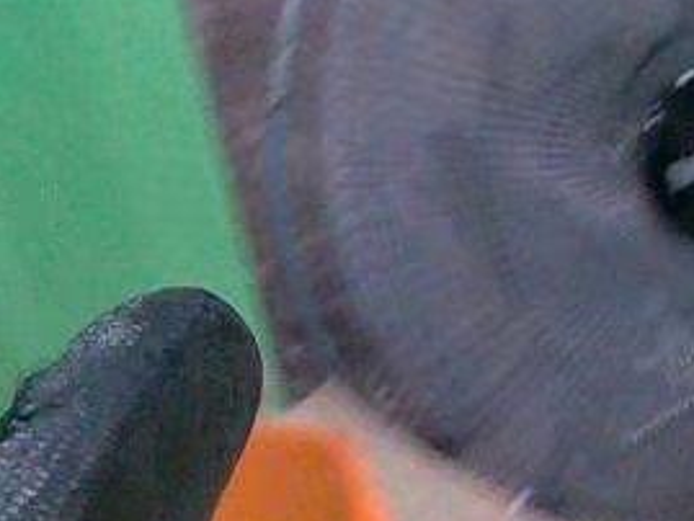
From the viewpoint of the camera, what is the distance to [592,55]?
0.52 meters

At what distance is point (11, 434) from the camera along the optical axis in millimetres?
70

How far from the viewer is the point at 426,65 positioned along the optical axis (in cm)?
51.3

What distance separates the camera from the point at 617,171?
0.52 metres

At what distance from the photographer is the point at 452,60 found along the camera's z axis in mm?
514

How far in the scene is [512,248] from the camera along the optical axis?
0.53m

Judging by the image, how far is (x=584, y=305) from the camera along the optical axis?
0.54 metres
